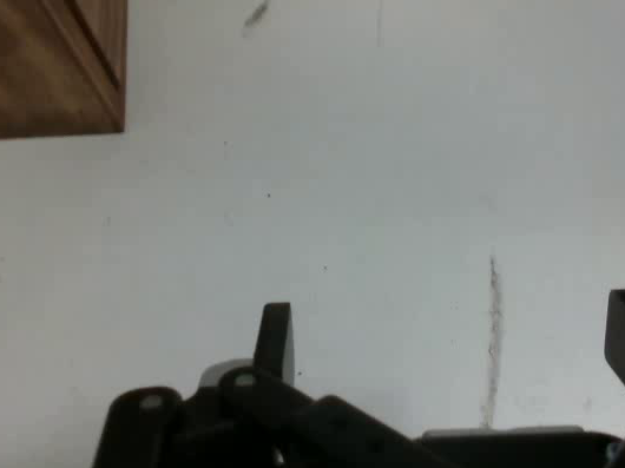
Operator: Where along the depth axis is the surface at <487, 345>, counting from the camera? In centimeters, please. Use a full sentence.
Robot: Relative to the camera, the surface at <487, 345> sits at a depth of 34.3 cm.
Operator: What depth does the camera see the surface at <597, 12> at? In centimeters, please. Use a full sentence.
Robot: The range from the camera to the surface at <597, 12> is 41.3 cm.
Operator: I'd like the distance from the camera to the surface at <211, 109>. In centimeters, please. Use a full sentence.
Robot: The surface at <211, 109> has a depth from the camera of 39.2 cm.
